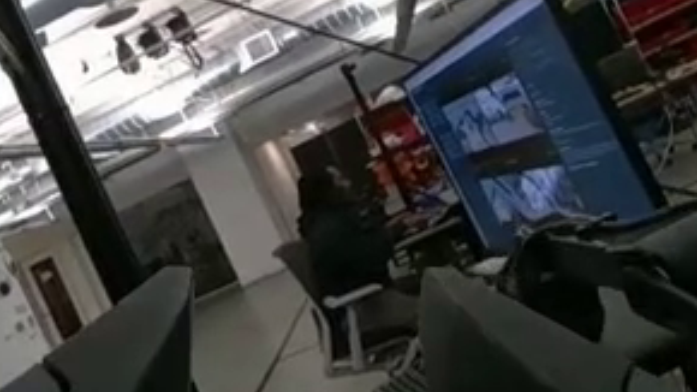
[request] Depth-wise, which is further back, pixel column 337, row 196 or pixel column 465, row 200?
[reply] pixel column 337, row 196
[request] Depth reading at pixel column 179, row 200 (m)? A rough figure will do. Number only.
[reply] 5.7
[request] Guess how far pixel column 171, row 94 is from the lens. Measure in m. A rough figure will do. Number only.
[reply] 5.7
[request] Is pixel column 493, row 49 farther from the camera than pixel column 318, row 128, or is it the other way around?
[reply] pixel column 318, row 128
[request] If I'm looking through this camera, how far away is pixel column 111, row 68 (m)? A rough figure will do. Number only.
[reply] 5.4
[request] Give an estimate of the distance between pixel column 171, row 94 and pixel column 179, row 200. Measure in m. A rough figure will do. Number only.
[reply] 0.8
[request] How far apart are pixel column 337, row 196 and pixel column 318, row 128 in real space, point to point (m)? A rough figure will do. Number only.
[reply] 2.0
